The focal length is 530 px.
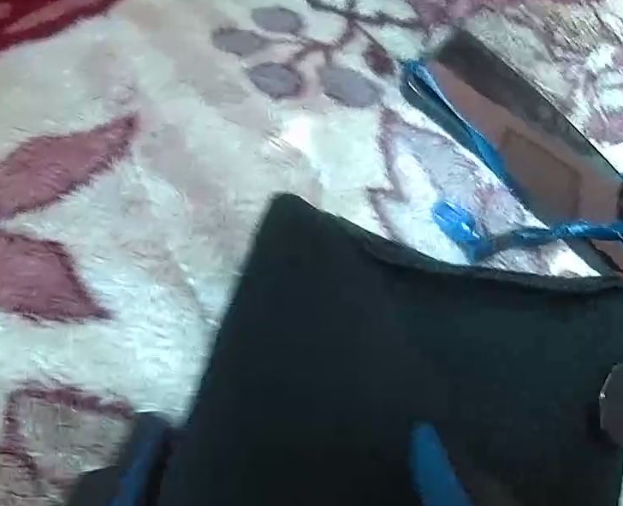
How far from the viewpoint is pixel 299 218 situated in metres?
0.157

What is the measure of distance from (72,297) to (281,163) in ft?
0.265

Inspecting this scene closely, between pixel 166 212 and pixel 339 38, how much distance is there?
0.455ft

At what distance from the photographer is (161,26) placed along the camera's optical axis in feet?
0.647

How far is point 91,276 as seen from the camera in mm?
127

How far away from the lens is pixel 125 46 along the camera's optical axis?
0.182 meters

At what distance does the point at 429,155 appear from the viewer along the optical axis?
199 millimetres

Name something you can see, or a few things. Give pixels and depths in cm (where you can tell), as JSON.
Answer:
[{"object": "pants", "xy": [407, 393]}, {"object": "patterned blanket", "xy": [39, 222], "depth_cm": 13.1}]

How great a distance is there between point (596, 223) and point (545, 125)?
0.056m

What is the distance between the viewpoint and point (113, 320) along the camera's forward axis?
0.123 m

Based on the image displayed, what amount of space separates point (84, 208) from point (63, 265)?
0.019 m

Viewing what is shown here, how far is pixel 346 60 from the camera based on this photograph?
0.223 m

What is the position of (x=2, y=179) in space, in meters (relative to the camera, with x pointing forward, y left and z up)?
(0.135, 0.090, 0.024)

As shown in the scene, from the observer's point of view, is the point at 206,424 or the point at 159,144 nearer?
the point at 206,424

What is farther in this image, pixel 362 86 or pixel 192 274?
pixel 362 86

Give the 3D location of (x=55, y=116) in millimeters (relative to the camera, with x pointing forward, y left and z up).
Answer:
(154, 83, 46)

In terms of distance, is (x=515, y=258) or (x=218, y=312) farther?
(x=515, y=258)

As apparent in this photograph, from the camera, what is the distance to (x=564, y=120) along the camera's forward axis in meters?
0.256
